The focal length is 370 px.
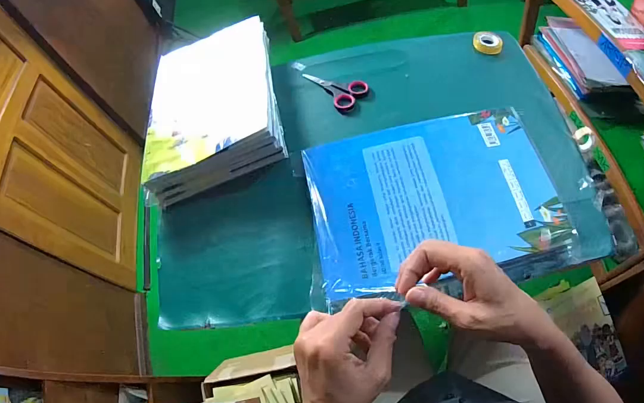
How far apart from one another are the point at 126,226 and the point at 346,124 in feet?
3.879

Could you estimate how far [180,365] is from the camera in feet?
3.810

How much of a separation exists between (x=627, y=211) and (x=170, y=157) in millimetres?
964

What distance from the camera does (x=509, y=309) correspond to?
0.246 metres

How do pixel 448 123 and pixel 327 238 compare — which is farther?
pixel 448 123

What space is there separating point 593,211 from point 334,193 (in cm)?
33.1

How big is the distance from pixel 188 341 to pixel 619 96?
163.9 centimetres

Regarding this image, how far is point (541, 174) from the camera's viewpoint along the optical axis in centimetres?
39.2

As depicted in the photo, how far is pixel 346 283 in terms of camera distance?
387mm

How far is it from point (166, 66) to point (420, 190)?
0.498 metres

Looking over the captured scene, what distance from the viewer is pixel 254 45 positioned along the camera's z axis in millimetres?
551

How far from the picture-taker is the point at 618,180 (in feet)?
2.243

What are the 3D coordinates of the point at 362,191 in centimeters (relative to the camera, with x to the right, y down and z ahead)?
(4.9, -1.2, 44.1)

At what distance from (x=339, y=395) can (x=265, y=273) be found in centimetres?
20.6

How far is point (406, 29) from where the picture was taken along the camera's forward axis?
1.657 m

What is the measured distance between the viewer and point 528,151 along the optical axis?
0.413 metres

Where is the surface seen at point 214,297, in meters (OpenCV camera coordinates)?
(-0.136, 0.117, 0.434)

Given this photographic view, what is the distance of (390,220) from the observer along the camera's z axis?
416 millimetres

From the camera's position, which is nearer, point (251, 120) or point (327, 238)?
point (327, 238)

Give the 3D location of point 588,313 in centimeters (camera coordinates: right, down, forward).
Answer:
(71.0, 26.6, 74.7)
